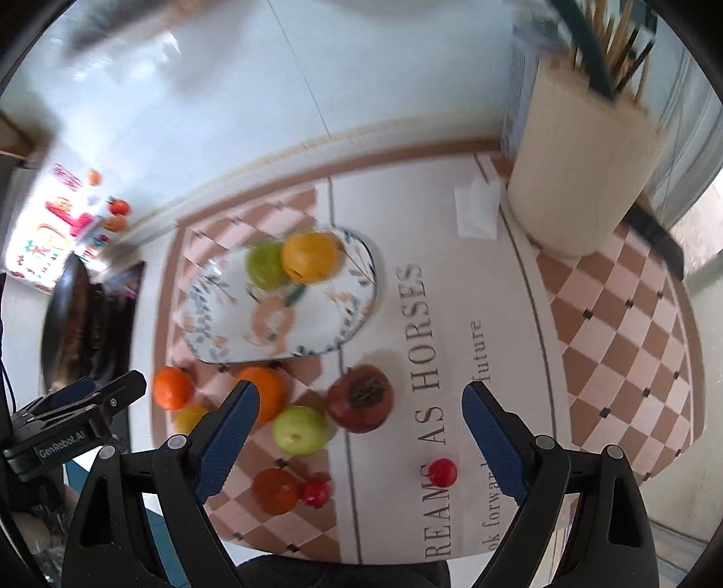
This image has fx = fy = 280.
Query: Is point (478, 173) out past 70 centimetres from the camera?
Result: no
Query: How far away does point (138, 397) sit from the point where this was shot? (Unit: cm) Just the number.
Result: 13.9
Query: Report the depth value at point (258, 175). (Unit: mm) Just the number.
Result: 405
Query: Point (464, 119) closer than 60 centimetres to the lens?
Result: yes
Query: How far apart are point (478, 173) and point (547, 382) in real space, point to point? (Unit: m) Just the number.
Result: 0.293
